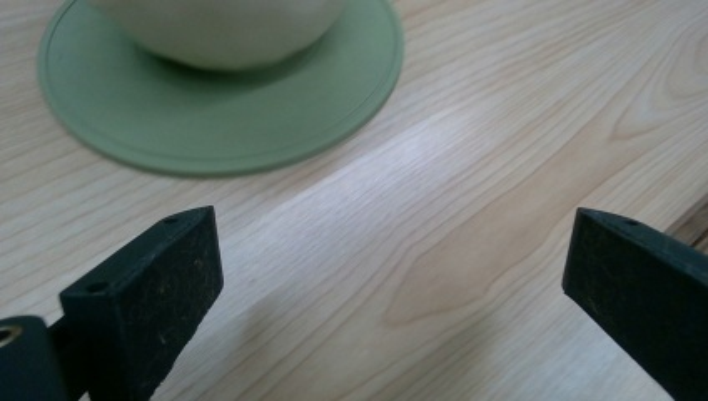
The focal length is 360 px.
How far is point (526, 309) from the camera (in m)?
0.117
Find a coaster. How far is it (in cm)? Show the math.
Position in the image: (226, 109)
Endpoints: (40, 88), (393, 88)
Size in pixels = 393 - 40 = 353 px
Actual size ≈ 14.4 cm
Depth = focal length · actual size / size in pixels = 360 · 14.4 / 353 = 14.7 cm
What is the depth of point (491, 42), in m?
0.182
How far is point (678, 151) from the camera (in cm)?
15.4
